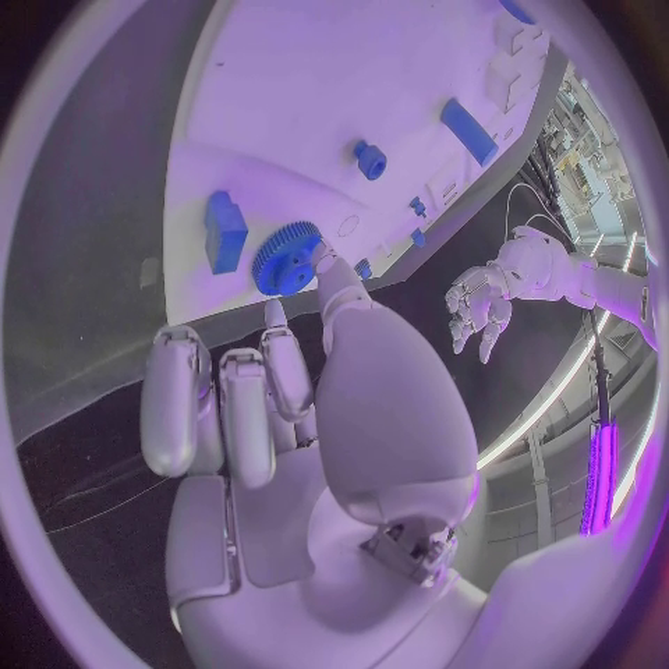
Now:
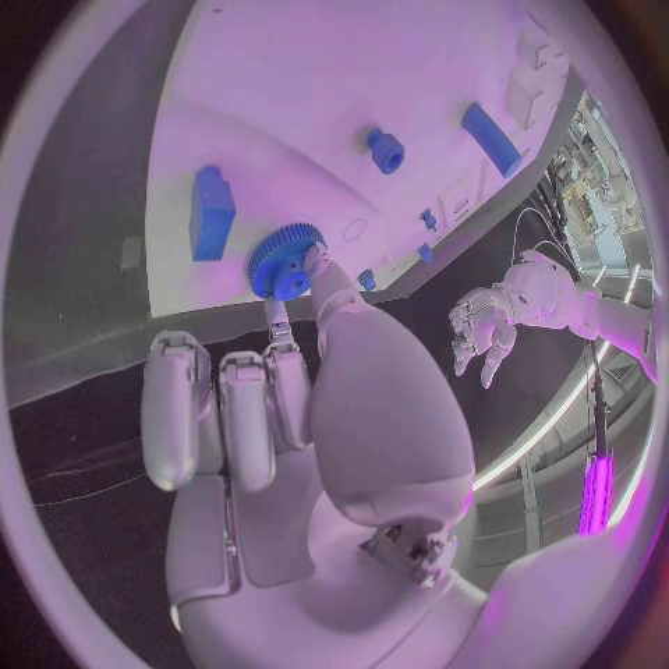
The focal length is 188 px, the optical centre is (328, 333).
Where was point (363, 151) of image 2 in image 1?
[350, 161]
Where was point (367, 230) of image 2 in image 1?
[359, 225]
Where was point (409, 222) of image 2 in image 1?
[398, 212]
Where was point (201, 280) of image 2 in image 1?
[213, 288]
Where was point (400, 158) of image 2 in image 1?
[383, 166]
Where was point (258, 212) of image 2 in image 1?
[262, 223]
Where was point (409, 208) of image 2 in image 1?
[397, 200]
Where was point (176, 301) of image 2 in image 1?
[190, 310]
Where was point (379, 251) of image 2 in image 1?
[373, 241]
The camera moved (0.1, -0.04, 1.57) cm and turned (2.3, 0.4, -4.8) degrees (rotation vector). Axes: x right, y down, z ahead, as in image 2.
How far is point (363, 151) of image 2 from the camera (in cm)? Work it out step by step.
Same point in image 1: (350, 161)
Lens distortion: too large to triangulate
Depth by eye ≈ 7.3 cm
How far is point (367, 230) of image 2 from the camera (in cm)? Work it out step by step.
Same point in image 1: (359, 225)
Lens distortion: too large to triangulate
Depth by eye ≈ 16.3 cm
